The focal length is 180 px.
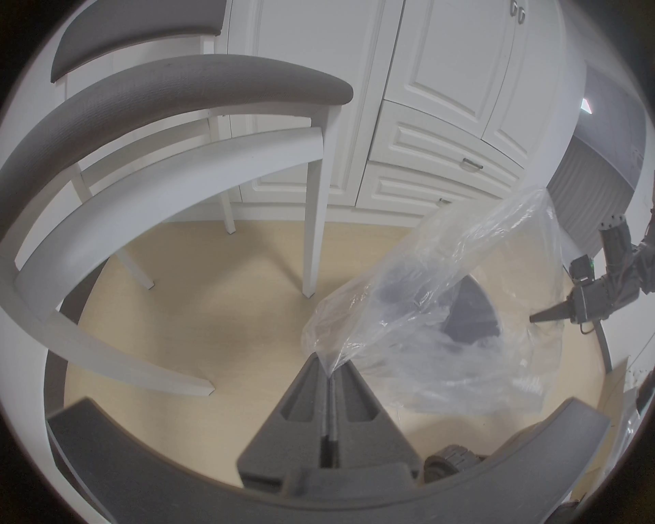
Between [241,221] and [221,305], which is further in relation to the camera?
[241,221]

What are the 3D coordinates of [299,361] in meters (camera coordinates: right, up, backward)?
(-0.063, -0.218, -0.354)

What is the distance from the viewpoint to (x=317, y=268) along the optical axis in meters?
0.386

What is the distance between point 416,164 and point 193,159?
24.11 inches

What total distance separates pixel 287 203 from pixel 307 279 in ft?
1.090

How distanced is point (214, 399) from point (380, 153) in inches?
29.92

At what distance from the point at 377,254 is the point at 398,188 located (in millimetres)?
252

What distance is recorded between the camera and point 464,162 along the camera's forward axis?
474mm

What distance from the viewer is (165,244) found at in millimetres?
510

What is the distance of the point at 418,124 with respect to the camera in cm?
39.4

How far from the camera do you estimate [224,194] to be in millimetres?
482

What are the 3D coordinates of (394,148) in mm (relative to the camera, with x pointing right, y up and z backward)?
(203, 348, -457)

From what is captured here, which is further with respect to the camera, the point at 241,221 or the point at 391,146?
the point at 241,221

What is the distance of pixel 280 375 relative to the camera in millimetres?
330

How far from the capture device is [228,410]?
0.262 m

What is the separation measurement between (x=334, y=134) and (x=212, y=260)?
0.507 m

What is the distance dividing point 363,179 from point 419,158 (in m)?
0.200

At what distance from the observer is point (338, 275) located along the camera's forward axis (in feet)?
1.714

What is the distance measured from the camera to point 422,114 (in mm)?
372

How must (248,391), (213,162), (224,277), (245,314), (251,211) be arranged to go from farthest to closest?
(251,211)
(224,277)
(245,314)
(248,391)
(213,162)

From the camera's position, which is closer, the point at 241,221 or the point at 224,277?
the point at 224,277

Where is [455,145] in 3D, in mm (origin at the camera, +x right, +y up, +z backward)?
(426, 390, -433)

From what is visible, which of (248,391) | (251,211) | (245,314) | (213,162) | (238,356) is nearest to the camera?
(213,162)
